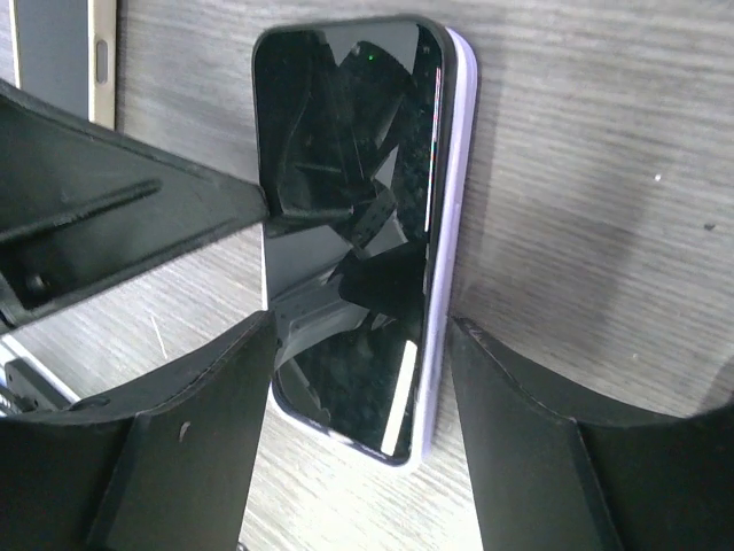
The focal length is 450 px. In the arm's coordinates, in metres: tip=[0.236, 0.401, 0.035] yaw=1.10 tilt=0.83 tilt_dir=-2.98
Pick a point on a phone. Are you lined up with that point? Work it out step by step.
Phone: pixel (365, 100)
Going straight down, the gripper lands at: (370, 324)
Error right in the image ≈ 0.002 m
Error up in the image ≈ 0.072 m
Image right, in the arm's axes = (cos(yaw), sin(yaw)) = (cos(1.10), sin(1.10)) = (0.454, 0.891)
Image up, in the arm's axes = (-sin(yaw), cos(yaw)) = (-0.891, 0.454)
Move = error right × image right + error up × image up = 0.002 × (0.454, 0.891) + 0.072 × (-0.891, 0.454) = (-0.063, 0.034) m
Goal = tip + move = (0.236, 0.401) + (-0.063, 0.034) = (0.173, 0.435) m
Length of the move = √((-0.063)² + 0.034²) = 0.072 m
Lined up (within 0.02 m)? 0.072 ≥ 0.02, so no
